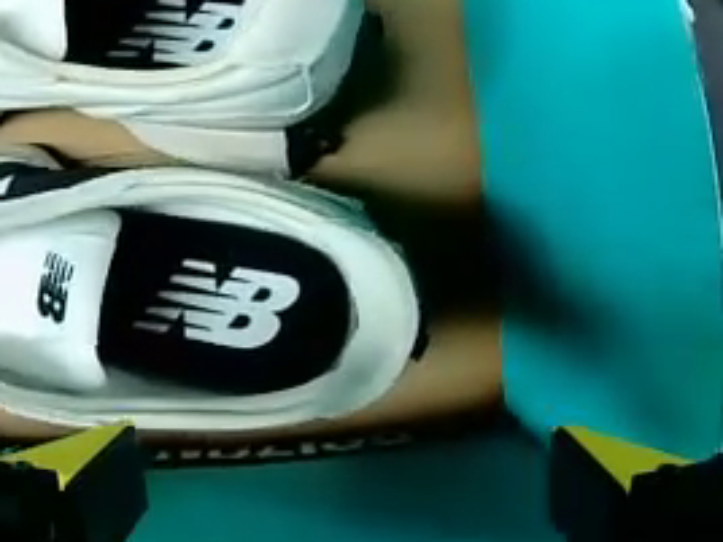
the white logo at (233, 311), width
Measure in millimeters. It measures about 25 mm.
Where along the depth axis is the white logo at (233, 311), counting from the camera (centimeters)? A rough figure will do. Depth: 20 cm.
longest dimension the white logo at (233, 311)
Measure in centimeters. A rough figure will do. Maybe 4 cm.
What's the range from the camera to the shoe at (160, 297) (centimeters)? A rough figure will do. I'd estimate 20 cm.
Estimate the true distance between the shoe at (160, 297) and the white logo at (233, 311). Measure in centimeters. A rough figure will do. 3 cm or so.
